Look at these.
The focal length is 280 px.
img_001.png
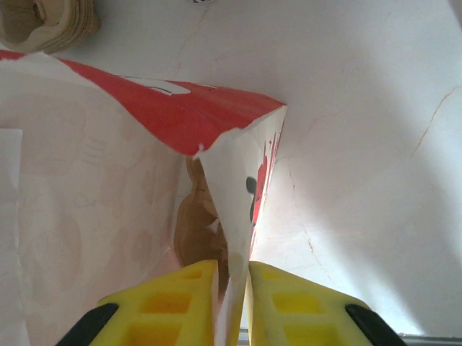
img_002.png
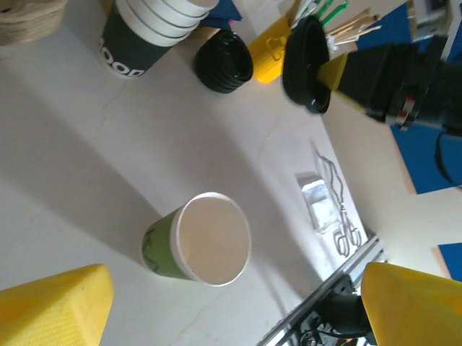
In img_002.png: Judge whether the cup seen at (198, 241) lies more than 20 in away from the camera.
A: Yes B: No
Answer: B
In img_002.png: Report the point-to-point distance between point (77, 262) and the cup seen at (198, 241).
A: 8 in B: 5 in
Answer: B
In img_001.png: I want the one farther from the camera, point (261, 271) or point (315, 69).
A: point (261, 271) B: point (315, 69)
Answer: B
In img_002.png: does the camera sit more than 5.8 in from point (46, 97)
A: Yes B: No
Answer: A
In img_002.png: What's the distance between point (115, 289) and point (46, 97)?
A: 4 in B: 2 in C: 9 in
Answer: C
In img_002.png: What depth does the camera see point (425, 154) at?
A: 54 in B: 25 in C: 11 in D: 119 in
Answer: B
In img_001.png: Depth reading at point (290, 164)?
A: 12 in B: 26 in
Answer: A
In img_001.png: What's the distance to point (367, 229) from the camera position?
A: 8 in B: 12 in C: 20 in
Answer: B
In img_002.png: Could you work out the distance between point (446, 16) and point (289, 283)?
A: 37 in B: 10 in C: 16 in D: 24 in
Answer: C
